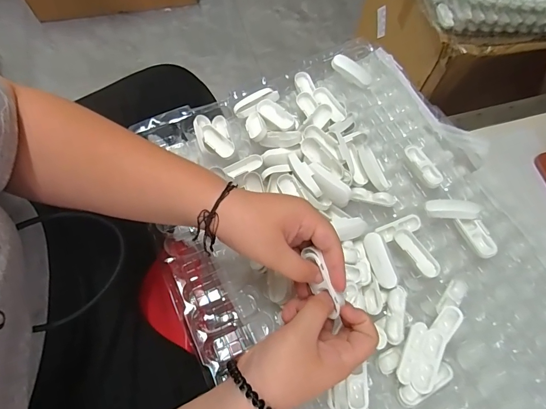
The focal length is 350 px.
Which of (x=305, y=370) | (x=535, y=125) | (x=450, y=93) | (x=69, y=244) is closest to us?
(x=305, y=370)

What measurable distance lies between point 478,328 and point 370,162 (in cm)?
23.0

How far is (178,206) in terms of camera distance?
0.984ft

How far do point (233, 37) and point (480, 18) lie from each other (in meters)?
0.953

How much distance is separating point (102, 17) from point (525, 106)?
1560 millimetres

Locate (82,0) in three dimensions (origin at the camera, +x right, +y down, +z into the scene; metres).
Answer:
(-0.731, -0.783, 1.350)

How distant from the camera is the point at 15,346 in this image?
253 millimetres

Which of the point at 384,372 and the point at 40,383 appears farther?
the point at 384,372

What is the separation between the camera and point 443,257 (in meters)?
0.437

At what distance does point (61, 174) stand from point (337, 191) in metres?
0.283

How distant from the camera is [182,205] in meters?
0.300

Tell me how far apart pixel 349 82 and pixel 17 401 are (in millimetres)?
520

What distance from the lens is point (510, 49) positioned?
2.446 ft

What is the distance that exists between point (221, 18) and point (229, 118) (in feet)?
3.831

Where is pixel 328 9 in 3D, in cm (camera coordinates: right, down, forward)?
(23.8, -83.4, 150.7)

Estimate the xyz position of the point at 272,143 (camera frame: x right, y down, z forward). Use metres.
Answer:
(-0.001, -0.079, 0.456)

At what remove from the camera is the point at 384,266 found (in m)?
0.401

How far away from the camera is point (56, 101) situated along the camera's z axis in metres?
0.325

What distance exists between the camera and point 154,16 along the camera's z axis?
1459 mm

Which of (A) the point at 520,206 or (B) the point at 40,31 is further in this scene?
(B) the point at 40,31

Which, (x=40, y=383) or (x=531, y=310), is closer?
(x=40, y=383)

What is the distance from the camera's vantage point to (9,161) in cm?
26.8

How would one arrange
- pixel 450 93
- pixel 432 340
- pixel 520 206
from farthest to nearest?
pixel 450 93, pixel 520 206, pixel 432 340
